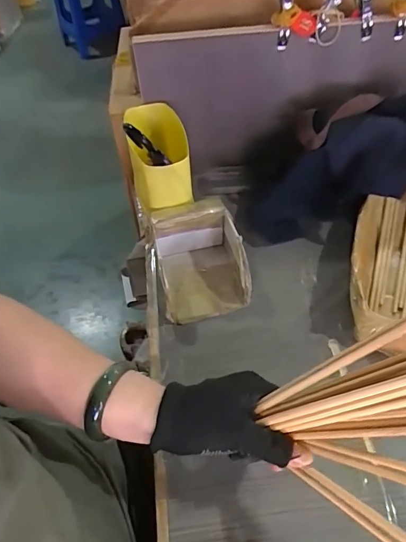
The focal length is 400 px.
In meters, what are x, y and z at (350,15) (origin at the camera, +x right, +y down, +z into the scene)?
(0.193, -0.330, 0.550)

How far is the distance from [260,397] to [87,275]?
3.884ft

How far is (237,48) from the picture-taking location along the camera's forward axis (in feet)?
1.85

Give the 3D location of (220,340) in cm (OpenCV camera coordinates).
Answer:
(2.1, 8.1, 45.8)

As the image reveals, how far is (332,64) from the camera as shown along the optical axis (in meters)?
0.58

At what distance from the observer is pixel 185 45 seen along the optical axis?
545mm

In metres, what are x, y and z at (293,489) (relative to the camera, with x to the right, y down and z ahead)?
(0.083, 0.200, 0.350)

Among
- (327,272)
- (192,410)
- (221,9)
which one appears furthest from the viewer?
(221,9)

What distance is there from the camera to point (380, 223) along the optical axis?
553 mm

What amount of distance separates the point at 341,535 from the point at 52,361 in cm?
28.6

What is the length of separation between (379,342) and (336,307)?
0.20m

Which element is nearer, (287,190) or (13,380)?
(13,380)

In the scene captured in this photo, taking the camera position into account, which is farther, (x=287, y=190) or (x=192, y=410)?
(x=287, y=190)

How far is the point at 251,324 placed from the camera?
1.544ft

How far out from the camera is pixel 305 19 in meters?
0.55

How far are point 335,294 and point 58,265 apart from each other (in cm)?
118.1

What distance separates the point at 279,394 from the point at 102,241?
1261 millimetres

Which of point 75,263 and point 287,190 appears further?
point 75,263

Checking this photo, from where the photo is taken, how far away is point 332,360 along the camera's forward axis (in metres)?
0.29

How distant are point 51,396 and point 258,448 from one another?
17.4 cm

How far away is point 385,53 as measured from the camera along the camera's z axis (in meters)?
0.59

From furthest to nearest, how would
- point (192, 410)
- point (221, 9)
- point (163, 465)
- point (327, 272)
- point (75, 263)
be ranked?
point (75, 263)
point (221, 9)
point (327, 272)
point (163, 465)
point (192, 410)

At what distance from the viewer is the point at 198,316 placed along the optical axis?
47.8 cm
